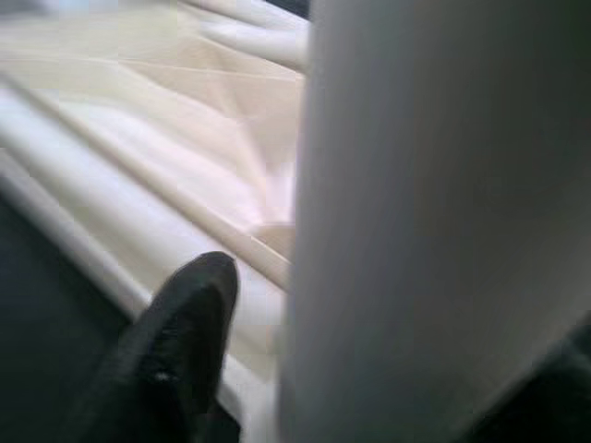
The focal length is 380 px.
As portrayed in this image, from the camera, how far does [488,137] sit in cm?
5.3

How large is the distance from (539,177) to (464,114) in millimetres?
13

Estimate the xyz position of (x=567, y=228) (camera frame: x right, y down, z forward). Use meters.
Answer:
(0.039, 0.002, 0.053)

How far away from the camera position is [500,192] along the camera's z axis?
53mm

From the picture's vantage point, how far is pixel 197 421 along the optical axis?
0.215 ft

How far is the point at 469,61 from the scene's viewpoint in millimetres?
52

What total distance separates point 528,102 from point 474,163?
1.0cm

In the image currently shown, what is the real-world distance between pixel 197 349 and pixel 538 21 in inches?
2.82

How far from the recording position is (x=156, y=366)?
6.0cm

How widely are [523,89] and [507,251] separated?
0.075 ft

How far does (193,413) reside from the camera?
0.211 feet

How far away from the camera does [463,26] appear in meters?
0.050

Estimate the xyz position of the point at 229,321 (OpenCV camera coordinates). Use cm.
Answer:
(-1.4, 2.3, 8.1)

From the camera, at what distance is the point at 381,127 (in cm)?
5.8

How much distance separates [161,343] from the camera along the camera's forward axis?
62 millimetres

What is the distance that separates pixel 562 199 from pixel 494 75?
2.0cm

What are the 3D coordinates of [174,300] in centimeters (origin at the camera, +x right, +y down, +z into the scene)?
(-2.3, 1.6, 7.1)
